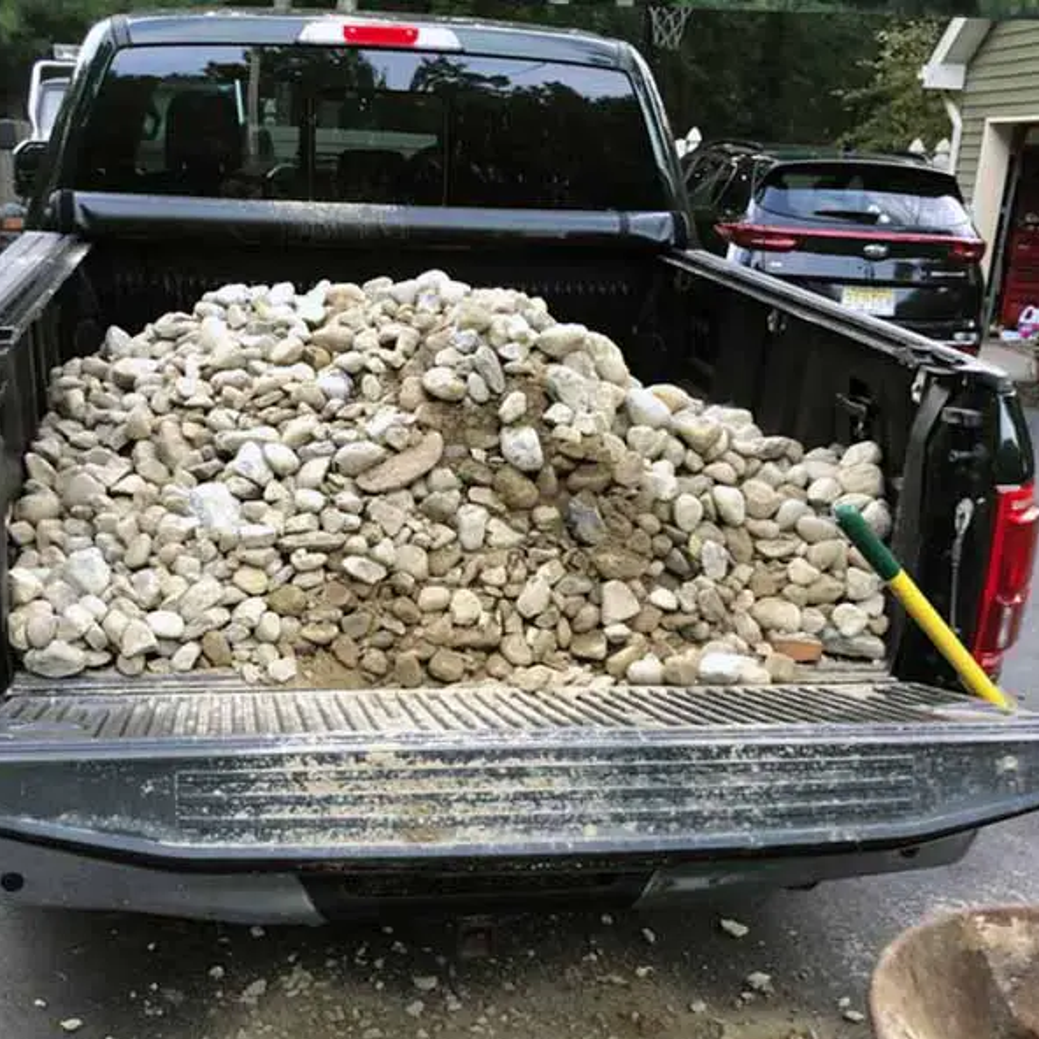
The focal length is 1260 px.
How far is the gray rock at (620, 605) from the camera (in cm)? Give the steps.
Endpoints: (615, 580), (615, 624)
Real size ≈ 10.7 cm
Size in the image = 624 - 580 = 44 px
Distance from the camera = focal length * real size / size in the image = 1260 * 10.7 / 44 = 306.4 cm
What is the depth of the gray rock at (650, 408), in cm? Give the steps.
Endpoints: (625, 408), (669, 408)
Real size ≈ 11.5 cm
Size in the image = 669 - 625 = 44 px
Distance from the camera = focal length * real size / size in the image = 1260 * 11.5 / 44 = 329.3 cm
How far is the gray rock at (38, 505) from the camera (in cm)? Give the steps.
Endpoints: (15, 514), (60, 500)
Real size ≈ 11.1 cm
Size in the image = sqrt((60 - 15)^2 + (514 - 500)^2) = 47 px
Distance from the camera = focal length * real size / size in the image = 1260 * 11.1 / 47 = 297.6 cm
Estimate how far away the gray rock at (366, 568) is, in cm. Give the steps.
Endpoints: (343, 558), (383, 580)
Real size ≈ 10.8 cm
Size in the image = sqrt((383 - 343)^2 + (580 - 558)^2) = 46 px
Distance from the camera = focal length * real size / size in the image = 1260 * 10.8 / 46 = 295.8 cm
